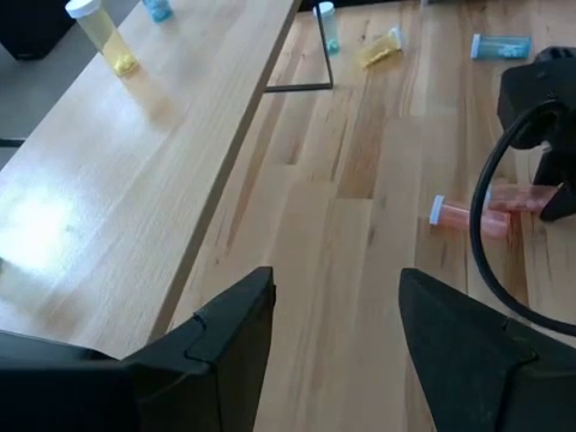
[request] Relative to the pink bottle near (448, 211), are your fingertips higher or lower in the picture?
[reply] The fingertips are lower in the picture.
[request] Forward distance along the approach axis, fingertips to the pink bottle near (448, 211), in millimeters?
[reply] Around 238 mm forward.
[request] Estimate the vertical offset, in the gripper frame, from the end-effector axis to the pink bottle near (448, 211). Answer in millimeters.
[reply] Move the gripper 59 mm down.
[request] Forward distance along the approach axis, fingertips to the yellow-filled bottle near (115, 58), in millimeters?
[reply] Around 269 mm forward.
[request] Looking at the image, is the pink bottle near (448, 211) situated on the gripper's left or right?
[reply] Right.
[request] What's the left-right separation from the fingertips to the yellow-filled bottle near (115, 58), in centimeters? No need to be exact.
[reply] 18 cm left.
